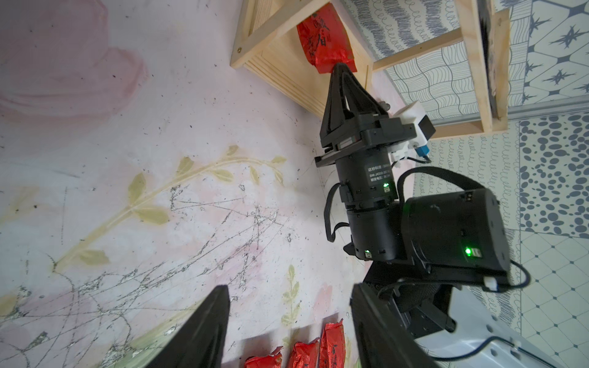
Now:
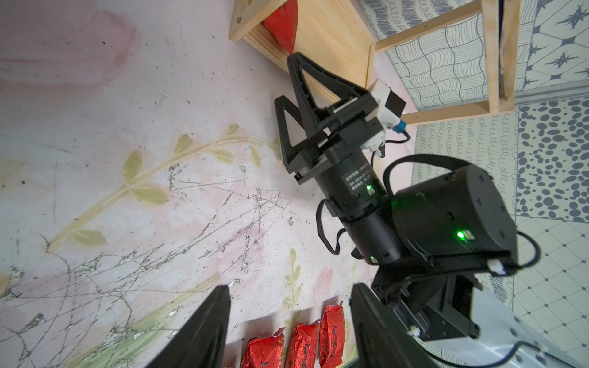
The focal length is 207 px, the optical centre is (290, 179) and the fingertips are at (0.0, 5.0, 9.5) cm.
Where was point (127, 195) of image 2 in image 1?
[130, 216]
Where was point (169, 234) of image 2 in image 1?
[169, 253]
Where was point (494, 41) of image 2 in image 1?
[480, 70]
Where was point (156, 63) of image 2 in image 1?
[162, 91]
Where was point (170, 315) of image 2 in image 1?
[168, 333]
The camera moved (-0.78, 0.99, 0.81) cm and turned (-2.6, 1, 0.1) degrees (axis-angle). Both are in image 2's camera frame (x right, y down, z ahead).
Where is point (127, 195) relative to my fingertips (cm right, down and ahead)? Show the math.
Same point in image 1: (130, 216)
Lens distortion: small, but non-square pixels can throw off triangulation
Estimated depth ≈ 17.4 cm
Right of the camera = (x - centre x) × depth / focal length = (127 - 290) × 17.4 / 207 = -13.7 cm
Down from the camera = (y - centre y) × depth / focal length = (195 - 179) × 17.4 / 207 = 1.3 cm
From the fingertips = (right, down, depth) - fingertips = (-13.7, 1.3, 17.4) - (0.0, 5.0, 9.5) = (-13.7, -3.7, 7.9) cm
Would closing now pinch that exact spot? no
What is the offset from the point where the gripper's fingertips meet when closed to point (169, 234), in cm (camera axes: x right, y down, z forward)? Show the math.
Same point in image 1: (169, 253)
Lens distortion: small
Corrected for the turn = (169, 253) rotated by (2.6, -1, -0.1) degrees = (166, 243)
Shift in y = 243 - 234 = 9 px, too small to triangulate
Estimated depth ≈ 19.8 cm
Right of the camera ≈ -11.6 cm
Down from the camera ≈ 5.0 cm
From the fingertips = (right, down, depth) - fingertips = (-11.6, 5.0, 19.8) - (0.0, 5.0, 9.5) = (-11.6, 0.0, 10.3) cm
Would closing now pinch that exact spot? no
